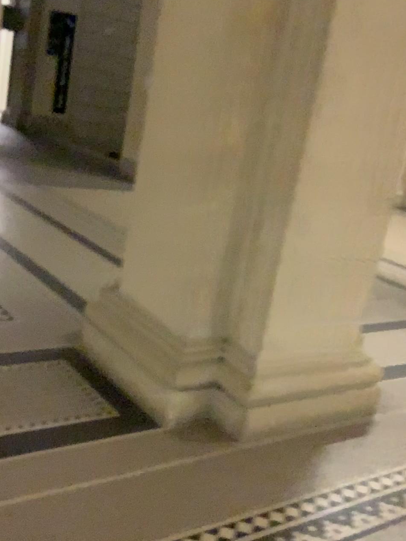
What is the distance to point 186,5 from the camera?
2.39 meters

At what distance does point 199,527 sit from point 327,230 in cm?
113

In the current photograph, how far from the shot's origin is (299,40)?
2.21 m

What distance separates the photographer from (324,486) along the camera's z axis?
7.19 ft

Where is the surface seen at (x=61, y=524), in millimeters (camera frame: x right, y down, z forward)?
(-364, 656, 1788)

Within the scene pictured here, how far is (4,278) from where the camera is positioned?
12.0ft

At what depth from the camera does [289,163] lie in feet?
7.51

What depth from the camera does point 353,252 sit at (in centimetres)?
261

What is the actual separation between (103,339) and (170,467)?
2.39ft

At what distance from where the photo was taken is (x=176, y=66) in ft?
8.07

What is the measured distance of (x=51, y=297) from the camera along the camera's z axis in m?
3.52

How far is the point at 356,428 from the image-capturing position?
2.64m

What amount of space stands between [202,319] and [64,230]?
263 centimetres

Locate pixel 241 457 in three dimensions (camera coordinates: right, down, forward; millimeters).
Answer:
(127, 621, 2285)

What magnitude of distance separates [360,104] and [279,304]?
0.75 m

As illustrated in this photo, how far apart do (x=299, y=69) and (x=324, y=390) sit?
1.18 m

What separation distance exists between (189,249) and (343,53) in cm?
84

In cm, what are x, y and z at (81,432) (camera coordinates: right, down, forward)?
(-40, 53, 227)
